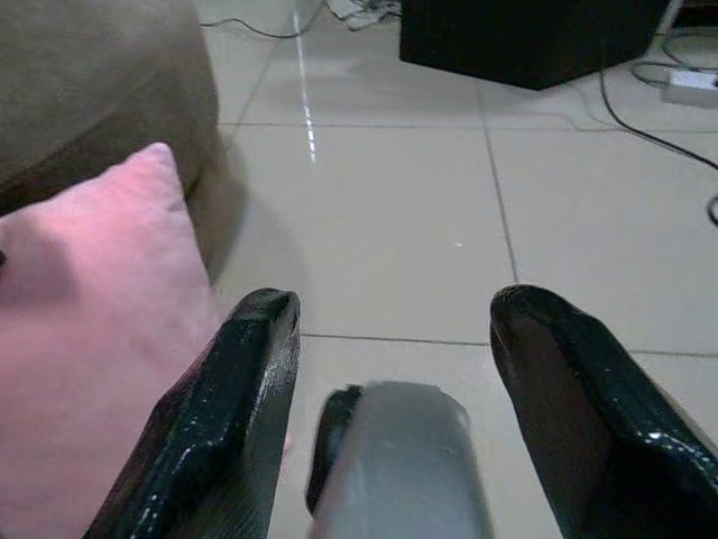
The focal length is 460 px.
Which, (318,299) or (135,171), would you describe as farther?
(318,299)

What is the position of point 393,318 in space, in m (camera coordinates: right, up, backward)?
(0.051, -0.077, -0.664)

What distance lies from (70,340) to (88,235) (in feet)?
0.22

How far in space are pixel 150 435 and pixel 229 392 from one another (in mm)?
11

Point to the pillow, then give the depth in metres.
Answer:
[90, 302], 0.291 metres

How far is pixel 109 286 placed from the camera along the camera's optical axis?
0.30 m

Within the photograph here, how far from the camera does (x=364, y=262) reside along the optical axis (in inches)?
29.02

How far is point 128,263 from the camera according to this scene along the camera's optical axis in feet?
1.03

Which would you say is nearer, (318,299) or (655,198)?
(318,299)

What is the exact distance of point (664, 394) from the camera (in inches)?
2.42

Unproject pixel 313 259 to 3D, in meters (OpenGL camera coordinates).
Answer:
(-0.072, 0.009, -0.741)

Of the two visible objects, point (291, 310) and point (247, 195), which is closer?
point (291, 310)

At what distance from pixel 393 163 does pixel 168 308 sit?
2.105 ft

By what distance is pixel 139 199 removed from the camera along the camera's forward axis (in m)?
0.36

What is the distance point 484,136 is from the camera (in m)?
0.97

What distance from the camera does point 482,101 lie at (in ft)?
3.52

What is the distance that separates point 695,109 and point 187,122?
3.552 feet

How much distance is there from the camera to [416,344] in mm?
635
